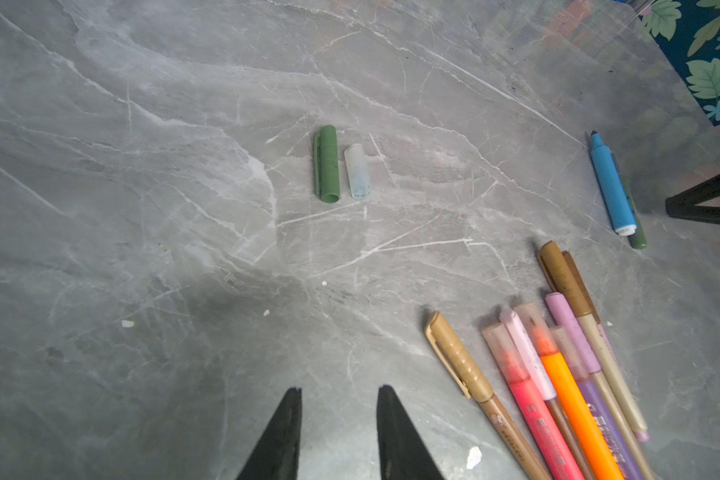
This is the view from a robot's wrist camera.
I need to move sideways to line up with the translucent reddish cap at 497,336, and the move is 11 centimetres right.
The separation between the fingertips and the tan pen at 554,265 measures 22 centimetres.
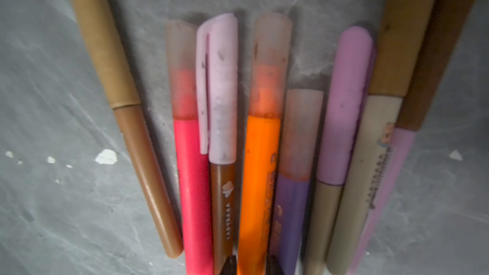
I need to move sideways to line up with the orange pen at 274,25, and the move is 1 centimetre right.
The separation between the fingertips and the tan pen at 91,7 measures 13 centimetres.
